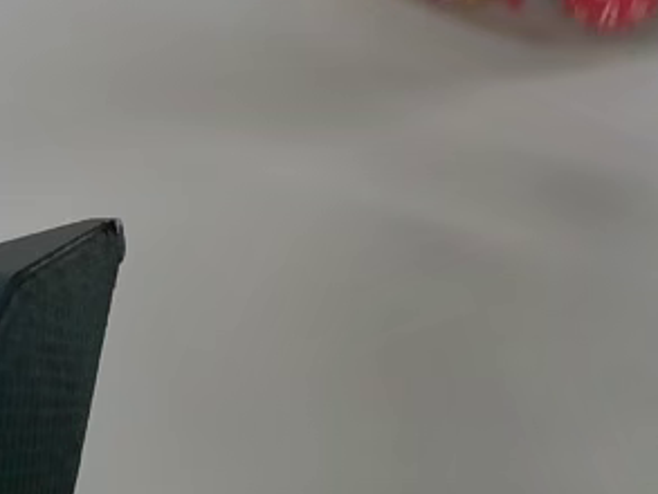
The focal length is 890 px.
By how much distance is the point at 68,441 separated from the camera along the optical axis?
0.278 ft

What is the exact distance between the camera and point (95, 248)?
94 millimetres

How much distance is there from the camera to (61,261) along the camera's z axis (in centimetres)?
8.3

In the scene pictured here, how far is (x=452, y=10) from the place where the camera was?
8.28 inches

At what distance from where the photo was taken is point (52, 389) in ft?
0.265
